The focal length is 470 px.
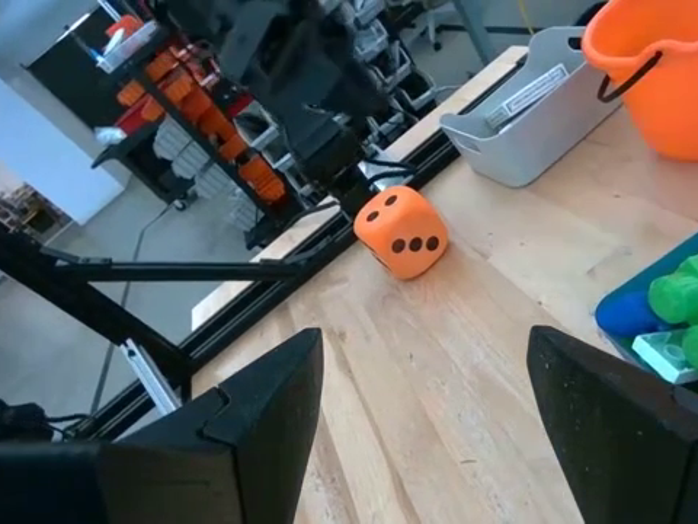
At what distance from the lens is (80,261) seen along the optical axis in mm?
596

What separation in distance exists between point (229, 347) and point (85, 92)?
3845 millimetres

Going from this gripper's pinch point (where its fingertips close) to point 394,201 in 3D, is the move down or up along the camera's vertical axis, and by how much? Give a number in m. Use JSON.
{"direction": "up", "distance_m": 0.087}

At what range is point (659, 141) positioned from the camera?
1.370 ft

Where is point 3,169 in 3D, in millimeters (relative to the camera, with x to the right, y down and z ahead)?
(-3309, -887, 4696)

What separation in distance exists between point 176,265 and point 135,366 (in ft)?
0.483

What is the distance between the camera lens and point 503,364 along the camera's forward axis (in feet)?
1.300

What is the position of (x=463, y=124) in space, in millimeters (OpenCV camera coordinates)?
(149, -179, 605)

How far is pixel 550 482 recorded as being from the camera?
0.312 m

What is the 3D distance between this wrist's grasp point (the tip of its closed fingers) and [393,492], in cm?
32.2

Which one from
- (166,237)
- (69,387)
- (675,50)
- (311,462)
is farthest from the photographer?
(166,237)

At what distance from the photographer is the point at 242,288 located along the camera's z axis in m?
0.773

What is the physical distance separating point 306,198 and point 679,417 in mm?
2349

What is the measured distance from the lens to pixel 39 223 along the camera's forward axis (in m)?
4.982

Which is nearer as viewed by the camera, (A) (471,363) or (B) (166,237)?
(A) (471,363)

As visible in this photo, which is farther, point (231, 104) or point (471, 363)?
point (231, 104)

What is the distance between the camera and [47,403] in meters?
3.236

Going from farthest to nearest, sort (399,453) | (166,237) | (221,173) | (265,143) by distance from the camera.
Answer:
(166,237), (221,173), (265,143), (399,453)

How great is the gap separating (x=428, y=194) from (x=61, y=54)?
3981mm

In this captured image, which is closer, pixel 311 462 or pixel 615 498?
pixel 615 498

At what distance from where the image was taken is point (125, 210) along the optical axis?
5.327 m

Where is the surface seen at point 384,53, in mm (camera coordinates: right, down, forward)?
(165, -952, 2137)

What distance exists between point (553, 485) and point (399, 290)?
28.1 centimetres

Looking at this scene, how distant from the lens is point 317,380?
0.098m

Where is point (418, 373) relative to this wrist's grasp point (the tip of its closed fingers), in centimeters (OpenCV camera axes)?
(5.0, 8.8, 34.1)

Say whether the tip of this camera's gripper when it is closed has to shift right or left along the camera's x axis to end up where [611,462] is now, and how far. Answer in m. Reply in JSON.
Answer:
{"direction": "right", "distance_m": 0.024}
